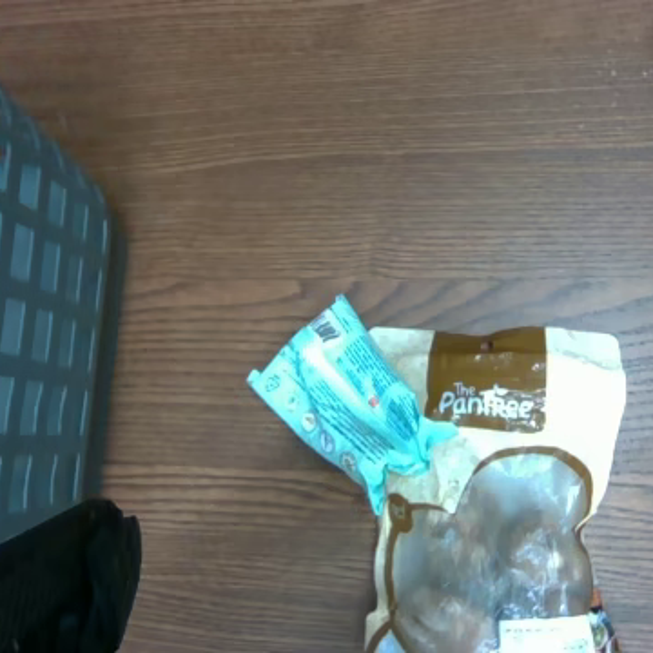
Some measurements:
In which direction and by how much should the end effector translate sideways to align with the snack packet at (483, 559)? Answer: Right: 4.0 centimeters
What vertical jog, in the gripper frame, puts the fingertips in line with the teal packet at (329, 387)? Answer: Down: 10.5 centimeters
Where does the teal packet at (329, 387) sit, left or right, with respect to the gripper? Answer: Left
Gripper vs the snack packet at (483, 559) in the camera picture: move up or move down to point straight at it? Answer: Down
